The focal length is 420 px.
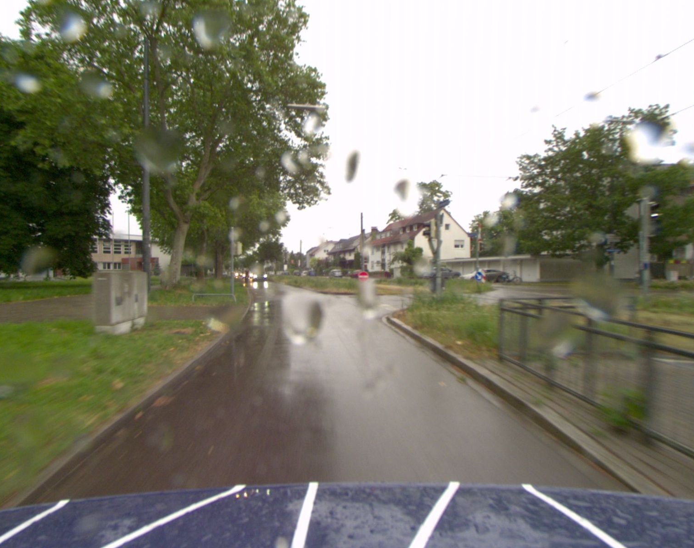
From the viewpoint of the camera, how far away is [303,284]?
35.5 m

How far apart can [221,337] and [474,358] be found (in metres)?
5.79

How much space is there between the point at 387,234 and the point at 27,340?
74.6 metres

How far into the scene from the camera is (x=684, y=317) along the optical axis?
42.6ft

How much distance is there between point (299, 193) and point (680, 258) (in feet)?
107

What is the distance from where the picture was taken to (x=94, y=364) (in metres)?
5.90

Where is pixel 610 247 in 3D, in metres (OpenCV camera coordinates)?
(20.91, -2.07, 35.53)

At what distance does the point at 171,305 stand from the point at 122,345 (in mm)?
8066

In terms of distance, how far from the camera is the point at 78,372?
5.43 meters

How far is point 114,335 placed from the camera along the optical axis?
8.19 m

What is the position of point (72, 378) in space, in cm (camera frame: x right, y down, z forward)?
(-358, 135, 511)

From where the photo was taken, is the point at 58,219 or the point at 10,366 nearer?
the point at 10,366

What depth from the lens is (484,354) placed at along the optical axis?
7.18m

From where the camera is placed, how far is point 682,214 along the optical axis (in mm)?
30819

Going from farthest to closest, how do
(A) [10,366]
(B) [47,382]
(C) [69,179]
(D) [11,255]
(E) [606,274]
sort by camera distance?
(E) [606,274]
(C) [69,179]
(D) [11,255]
(A) [10,366]
(B) [47,382]

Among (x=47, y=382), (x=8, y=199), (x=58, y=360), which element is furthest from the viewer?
(x=8, y=199)

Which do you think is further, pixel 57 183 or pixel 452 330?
pixel 57 183

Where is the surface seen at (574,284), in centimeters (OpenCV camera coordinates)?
(1746, 89, 3416)

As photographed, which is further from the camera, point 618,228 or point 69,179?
point 618,228

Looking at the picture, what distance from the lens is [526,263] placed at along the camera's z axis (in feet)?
137

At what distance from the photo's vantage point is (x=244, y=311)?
16.2m

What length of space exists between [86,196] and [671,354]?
23.8 m

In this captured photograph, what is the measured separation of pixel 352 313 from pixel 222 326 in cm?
513
